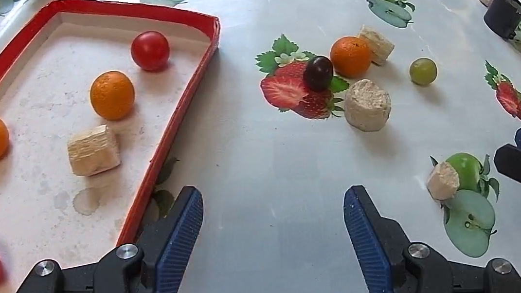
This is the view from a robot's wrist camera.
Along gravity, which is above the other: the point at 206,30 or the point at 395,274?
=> the point at 395,274
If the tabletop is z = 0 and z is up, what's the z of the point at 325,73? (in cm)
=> 1.7 centimetres
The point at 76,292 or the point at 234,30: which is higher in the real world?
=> the point at 76,292
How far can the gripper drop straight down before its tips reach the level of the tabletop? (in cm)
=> 5.6 centimetres
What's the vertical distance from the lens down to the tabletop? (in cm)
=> 18.2 centimetres
